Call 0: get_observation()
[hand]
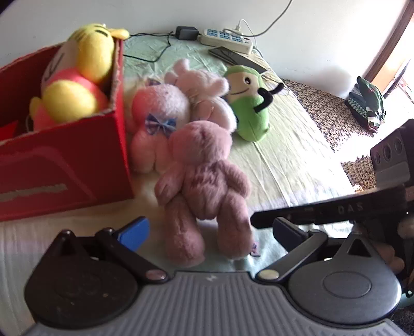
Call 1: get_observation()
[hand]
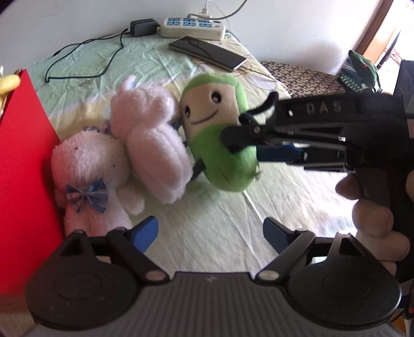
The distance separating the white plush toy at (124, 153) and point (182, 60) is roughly 27.2 centimeters.
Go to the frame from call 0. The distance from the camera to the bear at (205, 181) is 17.4 centimeters.
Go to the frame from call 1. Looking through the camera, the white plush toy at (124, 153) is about 16.0 centimeters away.
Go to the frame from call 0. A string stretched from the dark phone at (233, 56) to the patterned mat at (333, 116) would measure 55.8 centimeters.
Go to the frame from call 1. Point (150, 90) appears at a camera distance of 16.3 centimeters.
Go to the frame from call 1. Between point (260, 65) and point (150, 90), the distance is 32.3 centimeters.
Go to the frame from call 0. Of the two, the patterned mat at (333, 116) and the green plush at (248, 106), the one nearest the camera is the green plush.
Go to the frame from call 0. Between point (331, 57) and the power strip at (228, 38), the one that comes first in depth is the power strip at (228, 38).
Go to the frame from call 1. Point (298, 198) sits 22.9 centimeters from the camera.
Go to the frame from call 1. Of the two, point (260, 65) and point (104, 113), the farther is point (260, 65).
